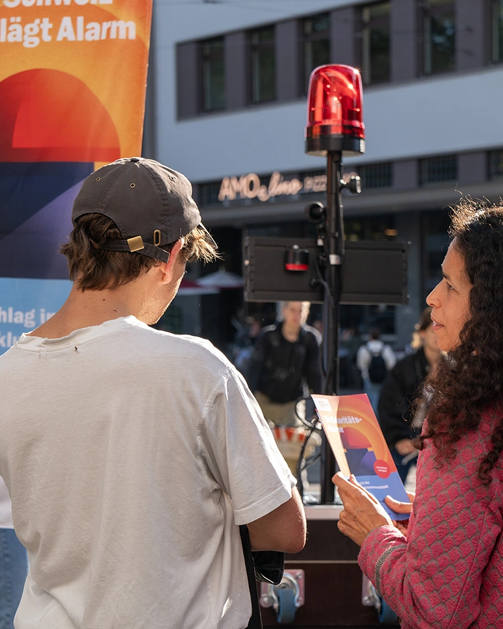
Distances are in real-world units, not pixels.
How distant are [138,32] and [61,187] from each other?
56cm

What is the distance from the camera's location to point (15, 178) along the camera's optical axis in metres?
3.01

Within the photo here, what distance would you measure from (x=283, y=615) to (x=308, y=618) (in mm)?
97

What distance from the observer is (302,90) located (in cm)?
2088

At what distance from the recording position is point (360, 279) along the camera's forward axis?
3699 mm

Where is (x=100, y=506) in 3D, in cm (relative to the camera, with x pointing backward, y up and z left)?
(-164, -35, 28)

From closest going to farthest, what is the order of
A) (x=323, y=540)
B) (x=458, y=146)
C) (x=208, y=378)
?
1. (x=208, y=378)
2. (x=323, y=540)
3. (x=458, y=146)

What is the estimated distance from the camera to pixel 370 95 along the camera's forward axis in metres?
19.8

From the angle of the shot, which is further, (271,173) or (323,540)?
(271,173)

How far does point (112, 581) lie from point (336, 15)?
792 inches

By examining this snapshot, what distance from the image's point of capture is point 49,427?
1.65 meters

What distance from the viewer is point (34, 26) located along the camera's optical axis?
302cm

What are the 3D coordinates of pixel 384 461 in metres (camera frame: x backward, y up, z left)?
(-2.24, -0.37, -0.33)

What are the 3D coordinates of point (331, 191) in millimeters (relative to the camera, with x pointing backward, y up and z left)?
(-3462, 477, -311)

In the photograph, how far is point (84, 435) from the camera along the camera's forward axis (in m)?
1.62

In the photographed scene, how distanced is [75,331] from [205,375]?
0.88 feet

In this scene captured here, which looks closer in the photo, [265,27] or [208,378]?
[208,378]

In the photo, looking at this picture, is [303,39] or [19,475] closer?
[19,475]

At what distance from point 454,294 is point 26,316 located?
1640mm

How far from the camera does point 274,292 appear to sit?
3.67 meters

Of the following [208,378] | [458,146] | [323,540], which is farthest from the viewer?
[458,146]

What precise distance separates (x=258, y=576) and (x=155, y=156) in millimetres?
18825

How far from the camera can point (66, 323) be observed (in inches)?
67.9
